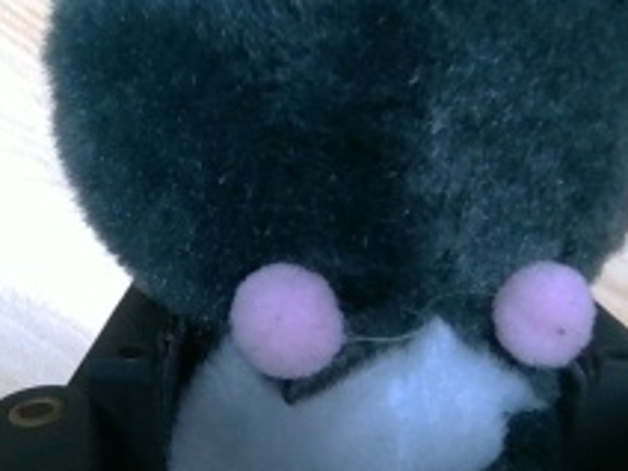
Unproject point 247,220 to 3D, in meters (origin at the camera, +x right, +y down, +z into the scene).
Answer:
(-0.007, -0.002, 0.069)

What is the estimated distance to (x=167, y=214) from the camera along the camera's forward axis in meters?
0.071

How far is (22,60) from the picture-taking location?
241 millimetres

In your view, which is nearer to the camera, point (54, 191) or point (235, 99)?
point (235, 99)

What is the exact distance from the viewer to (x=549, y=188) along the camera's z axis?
70 millimetres

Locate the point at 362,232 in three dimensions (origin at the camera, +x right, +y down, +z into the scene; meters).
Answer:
(0.005, 0.000, 0.068)

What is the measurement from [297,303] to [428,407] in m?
0.019

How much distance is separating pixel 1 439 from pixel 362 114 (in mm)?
50

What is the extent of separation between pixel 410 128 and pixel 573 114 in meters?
0.017

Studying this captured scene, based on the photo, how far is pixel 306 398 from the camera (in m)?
0.072

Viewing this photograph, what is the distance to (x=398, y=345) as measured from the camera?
0.071 meters

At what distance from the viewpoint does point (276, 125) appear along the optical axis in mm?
66

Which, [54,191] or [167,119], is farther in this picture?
[54,191]

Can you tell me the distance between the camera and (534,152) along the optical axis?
2.67 inches

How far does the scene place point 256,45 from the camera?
0.064m

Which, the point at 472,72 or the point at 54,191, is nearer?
the point at 472,72

